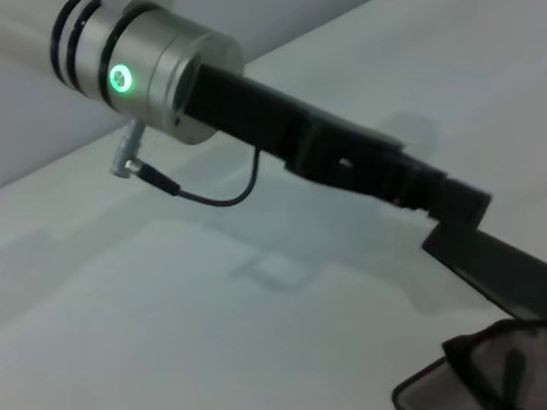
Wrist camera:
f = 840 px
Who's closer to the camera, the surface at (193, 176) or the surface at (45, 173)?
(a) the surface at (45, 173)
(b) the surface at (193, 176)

(b) the surface at (193, 176)

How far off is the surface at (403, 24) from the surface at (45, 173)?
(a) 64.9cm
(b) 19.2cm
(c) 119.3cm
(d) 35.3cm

(d) 35.3cm

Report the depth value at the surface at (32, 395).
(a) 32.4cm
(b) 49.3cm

(b) 49.3cm

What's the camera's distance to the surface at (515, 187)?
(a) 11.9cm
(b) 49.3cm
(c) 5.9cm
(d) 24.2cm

(b) 49.3cm

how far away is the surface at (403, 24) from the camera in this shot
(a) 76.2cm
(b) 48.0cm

(a) 76.2cm

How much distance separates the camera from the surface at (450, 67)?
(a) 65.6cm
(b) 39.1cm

(a) 65.6cm

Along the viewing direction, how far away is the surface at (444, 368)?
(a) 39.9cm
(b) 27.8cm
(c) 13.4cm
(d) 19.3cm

(a) 39.9cm

